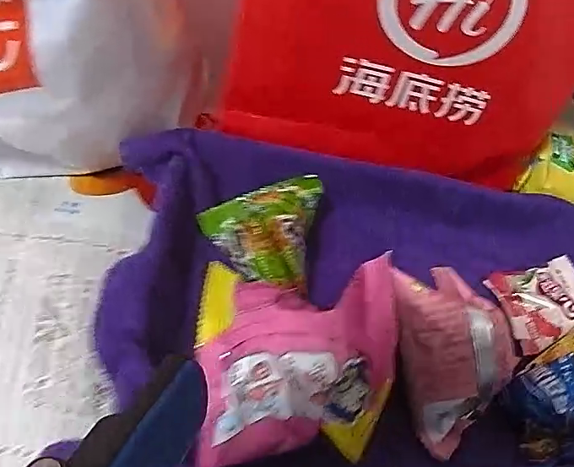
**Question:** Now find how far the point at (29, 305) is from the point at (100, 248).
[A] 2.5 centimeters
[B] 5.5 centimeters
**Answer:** [B]

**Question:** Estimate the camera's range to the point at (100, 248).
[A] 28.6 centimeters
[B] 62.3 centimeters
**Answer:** [A]

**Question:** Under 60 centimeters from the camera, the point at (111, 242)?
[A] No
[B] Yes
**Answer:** [B]

